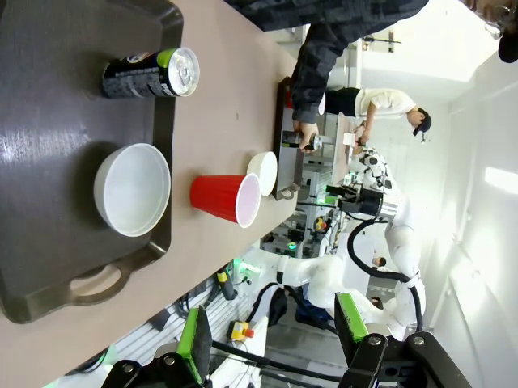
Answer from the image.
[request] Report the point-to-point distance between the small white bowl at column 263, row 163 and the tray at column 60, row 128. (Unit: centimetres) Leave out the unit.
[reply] 49.6
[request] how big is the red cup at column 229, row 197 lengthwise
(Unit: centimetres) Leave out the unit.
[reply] 13.0
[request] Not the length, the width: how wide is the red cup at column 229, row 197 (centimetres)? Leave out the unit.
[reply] 7.6
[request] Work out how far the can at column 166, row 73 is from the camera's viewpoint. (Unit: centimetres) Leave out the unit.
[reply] 25.1
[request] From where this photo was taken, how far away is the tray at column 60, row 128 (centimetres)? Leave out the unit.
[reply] 26.2
